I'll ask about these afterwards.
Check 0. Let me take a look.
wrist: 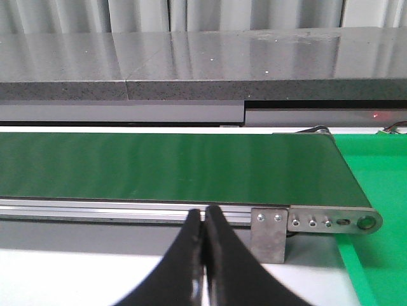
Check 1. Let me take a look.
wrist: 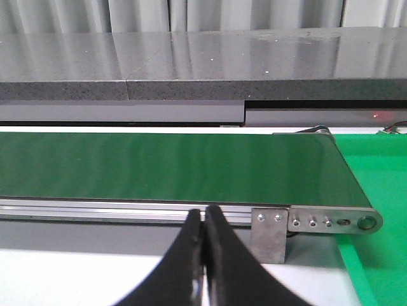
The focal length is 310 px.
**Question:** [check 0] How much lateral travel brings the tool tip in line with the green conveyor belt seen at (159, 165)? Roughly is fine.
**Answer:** Left 5 centimeters

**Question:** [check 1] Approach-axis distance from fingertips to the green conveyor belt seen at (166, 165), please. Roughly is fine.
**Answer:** 23 centimeters

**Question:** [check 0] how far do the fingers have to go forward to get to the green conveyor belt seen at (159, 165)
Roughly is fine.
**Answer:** 23 centimeters

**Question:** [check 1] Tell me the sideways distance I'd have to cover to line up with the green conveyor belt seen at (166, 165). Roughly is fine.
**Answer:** Left 5 centimeters

